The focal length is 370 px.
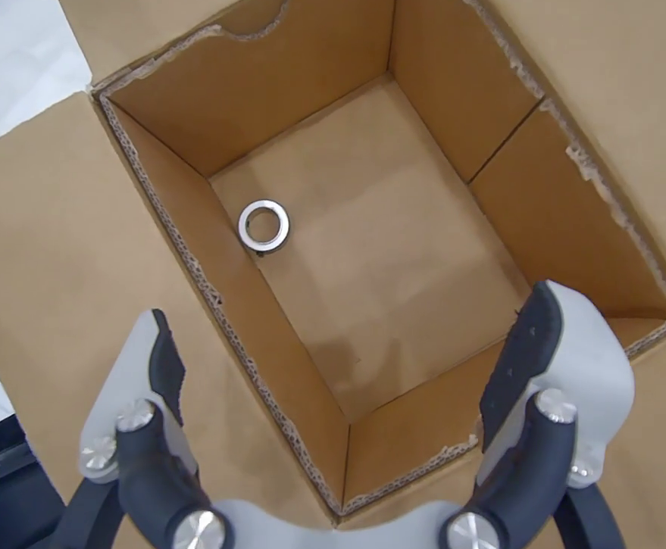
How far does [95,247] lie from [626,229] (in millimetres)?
303

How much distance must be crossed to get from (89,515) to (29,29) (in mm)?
559

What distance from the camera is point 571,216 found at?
0.752 ft

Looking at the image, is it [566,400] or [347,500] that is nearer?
[566,400]

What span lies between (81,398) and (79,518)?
0.507 feet

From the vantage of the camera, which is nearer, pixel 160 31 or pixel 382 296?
pixel 160 31

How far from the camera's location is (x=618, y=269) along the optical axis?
0.688ft

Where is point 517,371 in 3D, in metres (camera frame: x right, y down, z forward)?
(0.046, 0.024, 0.086)

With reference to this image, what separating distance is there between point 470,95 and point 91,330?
29.8cm

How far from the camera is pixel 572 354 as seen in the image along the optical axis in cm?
7.8

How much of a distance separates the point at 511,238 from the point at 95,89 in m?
0.338

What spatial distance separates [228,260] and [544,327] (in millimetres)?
240

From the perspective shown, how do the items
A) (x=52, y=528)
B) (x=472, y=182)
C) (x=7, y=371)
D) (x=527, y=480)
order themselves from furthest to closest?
(x=52, y=528) → (x=472, y=182) → (x=7, y=371) → (x=527, y=480)

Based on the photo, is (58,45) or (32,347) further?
(58,45)

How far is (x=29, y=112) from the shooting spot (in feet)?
1.301

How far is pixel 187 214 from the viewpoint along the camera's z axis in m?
0.253

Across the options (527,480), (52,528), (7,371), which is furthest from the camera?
(52,528)

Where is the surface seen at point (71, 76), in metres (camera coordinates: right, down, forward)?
(-0.287, -0.217, 0.394)

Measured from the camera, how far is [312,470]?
19.9 cm

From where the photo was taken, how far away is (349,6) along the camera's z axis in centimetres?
26.5

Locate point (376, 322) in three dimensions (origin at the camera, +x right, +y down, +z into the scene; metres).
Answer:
(0.041, 0.047, 0.352)

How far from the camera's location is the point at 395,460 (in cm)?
22.1

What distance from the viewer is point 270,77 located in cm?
29.2
